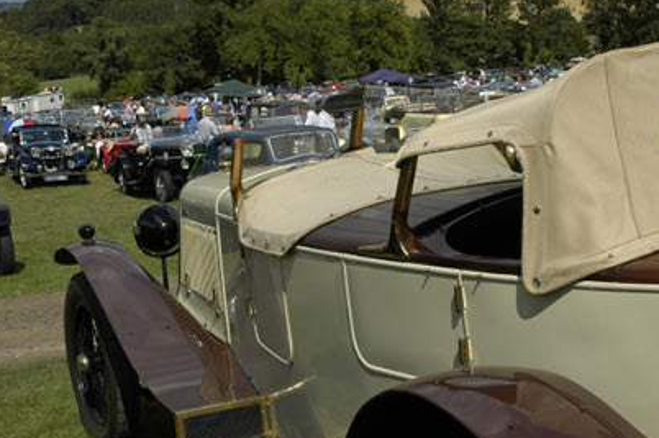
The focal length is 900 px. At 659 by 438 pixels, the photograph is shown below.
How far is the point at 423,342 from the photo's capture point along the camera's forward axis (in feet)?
9.58

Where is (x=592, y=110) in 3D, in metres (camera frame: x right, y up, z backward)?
(0.74, 0.30, -2.48)

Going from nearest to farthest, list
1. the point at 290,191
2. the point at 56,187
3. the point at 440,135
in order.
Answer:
the point at 440,135 < the point at 290,191 < the point at 56,187

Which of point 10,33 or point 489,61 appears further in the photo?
point 489,61

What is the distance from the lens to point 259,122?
21284 millimetres

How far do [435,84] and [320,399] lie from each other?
154 ft

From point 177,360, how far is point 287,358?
2.92 feet

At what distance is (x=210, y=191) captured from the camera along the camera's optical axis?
5147 millimetres

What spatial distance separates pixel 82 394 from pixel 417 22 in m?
73.6

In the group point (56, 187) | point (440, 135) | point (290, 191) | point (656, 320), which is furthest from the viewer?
point (56, 187)

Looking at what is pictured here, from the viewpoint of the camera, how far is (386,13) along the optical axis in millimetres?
68522

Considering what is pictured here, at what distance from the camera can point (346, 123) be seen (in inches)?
965

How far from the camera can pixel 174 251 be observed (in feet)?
19.3

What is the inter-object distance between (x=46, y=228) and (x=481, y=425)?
50.2 feet

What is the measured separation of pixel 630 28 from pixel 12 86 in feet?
151

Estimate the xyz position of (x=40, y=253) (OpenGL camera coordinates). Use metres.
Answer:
(-4.35, -0.52, -13.75)

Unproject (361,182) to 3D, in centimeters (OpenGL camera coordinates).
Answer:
(14, 16, -405)

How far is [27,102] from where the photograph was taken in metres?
60.7

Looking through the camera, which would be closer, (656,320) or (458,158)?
(656,320)

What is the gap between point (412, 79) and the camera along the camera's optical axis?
5375 centimetres

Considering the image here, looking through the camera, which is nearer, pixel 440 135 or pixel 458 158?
pixel 440 135

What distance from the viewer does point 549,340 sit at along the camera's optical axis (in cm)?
249

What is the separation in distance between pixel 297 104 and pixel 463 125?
69.6ft
